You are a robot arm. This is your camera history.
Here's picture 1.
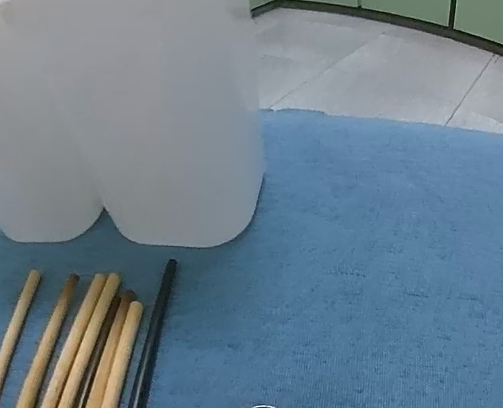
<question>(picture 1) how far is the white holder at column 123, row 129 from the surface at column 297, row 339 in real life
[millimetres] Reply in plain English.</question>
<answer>Between the surface at column 297, row 339 and the white holder at column 123, row 129, the distance is 90 mm.</answer>
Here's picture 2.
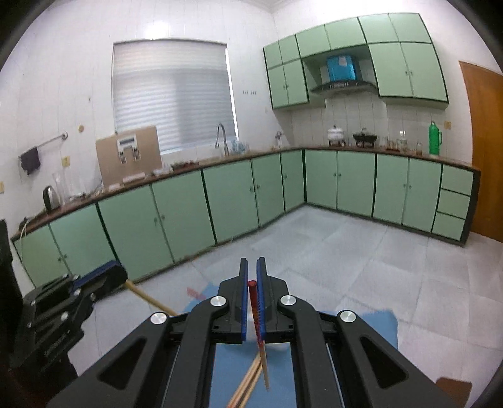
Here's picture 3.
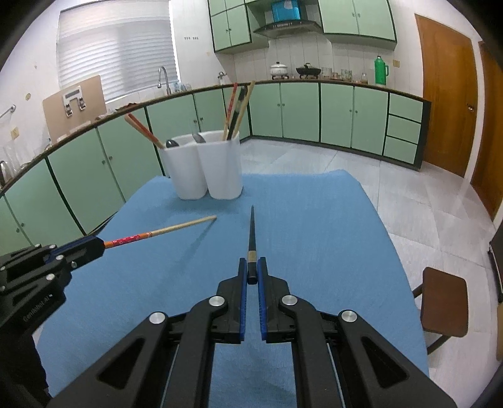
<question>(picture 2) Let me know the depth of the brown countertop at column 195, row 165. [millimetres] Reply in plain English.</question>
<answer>The distance between the camera and the brown countertop at column 195, row 165 comes out to 1490 mm.</answer>
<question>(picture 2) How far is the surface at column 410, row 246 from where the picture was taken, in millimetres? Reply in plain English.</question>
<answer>The surface at column 410, row 246 is at a depth of 1267 mm.</answer>
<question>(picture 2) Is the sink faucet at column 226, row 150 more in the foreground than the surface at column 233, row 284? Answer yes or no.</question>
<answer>no</answer>
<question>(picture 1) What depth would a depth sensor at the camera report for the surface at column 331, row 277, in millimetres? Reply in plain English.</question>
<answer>From the lens, the surface at column 331, row 277 is about 154 mm away.</answer>
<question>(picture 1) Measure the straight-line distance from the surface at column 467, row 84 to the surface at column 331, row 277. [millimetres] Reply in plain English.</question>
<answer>The surface at column 467, row 84 and the surface at column 331, row 277 are 1449 mm apart.</answer>
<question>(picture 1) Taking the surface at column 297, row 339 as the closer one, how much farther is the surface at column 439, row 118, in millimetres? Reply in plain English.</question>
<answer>Seen from the camera, the surface at column 439, row 118 lies further off than the surface at column 297, row 339 by about 994 mm.</answer>
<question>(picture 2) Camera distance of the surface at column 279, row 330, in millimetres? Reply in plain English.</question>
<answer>As far as I can tell, the surface at column 279, row 330 is 61 mm from the camera.</answer>
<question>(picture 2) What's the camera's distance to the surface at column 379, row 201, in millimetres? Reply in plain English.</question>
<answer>The depth of the surface at column 379, row 201 is 1671 mm.</answer>
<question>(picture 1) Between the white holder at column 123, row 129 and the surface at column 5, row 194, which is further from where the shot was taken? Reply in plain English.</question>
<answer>In terms of distance to the camera, between the surface at column 5, row 194 and the white holder at column 123, row 129 the larger belongs to the surface at column 5, row 194.</answer>
